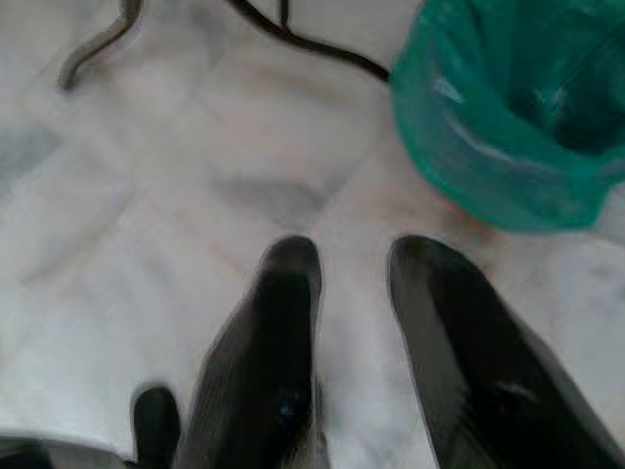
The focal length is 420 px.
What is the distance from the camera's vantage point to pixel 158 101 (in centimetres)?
76.9

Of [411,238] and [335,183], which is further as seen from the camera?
[335,183]

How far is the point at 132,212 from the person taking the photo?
71.0 centimetres

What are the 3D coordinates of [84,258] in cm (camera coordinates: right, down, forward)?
(-38.2, 4.0, 69.8)

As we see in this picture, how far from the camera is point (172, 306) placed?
669 millimetres

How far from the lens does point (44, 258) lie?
0.70 metres

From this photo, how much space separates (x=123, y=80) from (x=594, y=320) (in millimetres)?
902

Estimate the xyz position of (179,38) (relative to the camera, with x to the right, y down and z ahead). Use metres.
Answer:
(-0.257, -0.377, 0.796)

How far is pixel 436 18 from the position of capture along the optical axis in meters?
0.43

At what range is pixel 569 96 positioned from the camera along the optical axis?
0.55 m

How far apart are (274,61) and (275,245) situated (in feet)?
2.49

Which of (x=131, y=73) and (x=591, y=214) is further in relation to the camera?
(x=131, y=73)

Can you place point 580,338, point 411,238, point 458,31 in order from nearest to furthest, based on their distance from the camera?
point 411,238 < point 458,31 < point 580,338

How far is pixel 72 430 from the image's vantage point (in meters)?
0.64

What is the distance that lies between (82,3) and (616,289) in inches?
42.70

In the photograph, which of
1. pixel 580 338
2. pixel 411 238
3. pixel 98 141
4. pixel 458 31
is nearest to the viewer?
pixel 411 238

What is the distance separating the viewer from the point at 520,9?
470 millimetres

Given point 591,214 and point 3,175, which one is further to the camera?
point 3,175

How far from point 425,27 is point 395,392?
1.581 ft

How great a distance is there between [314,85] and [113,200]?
409 millimetres

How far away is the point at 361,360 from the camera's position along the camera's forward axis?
62.7 cm

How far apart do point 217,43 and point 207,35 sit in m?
0.03

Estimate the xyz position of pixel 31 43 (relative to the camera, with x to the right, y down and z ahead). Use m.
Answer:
(-0.558, -0.380, 0.817)
